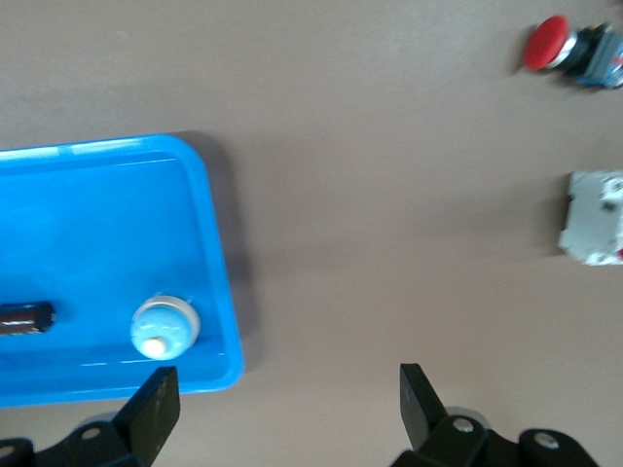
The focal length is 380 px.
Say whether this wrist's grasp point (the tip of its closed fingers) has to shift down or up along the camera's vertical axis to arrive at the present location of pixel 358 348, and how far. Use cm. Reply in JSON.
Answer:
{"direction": "down", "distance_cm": 6.3}

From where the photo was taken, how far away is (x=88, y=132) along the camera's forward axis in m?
0.330

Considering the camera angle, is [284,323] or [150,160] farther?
[284,323]

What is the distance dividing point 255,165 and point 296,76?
8.4cm

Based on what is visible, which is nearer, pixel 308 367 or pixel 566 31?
pixel 566 31

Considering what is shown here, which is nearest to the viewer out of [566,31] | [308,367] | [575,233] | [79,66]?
[566,31]

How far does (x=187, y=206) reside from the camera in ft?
1.148

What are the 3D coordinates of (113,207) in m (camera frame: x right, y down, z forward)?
(-0.188, -0.026, 0.351)

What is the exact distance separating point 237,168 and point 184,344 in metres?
0.181

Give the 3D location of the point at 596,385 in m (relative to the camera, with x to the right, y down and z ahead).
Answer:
(0.319, 0.170, 0.421)

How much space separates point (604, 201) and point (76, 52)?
45.0cm

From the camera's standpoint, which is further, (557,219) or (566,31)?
(557,219)

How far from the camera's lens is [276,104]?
1.052ft

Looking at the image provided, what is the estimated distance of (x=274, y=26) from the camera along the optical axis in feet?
0.985

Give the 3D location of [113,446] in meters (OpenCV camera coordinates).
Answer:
(-0.053, 0.056, 0.098)

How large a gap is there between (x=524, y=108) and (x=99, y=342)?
47.8 centimetres

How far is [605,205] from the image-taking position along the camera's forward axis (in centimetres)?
30.4

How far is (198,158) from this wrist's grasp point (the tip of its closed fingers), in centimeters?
20.6

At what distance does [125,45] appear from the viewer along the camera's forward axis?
0.305 meters

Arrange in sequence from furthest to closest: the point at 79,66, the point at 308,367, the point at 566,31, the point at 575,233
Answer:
the point at 308,367, the point at 575,233, the point at 79,66, the point at 566,31

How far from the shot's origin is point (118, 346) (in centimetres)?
40.7

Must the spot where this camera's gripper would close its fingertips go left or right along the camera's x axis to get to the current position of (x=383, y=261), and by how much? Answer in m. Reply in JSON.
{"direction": "right", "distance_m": 0.079}

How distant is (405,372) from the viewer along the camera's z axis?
141mm

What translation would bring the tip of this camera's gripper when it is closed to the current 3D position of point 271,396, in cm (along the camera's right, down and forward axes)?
(-3.8, 12.6, 26.8)

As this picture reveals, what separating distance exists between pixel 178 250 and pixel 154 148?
10.7 centimetres

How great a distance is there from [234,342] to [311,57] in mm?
270

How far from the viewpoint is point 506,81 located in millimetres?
312
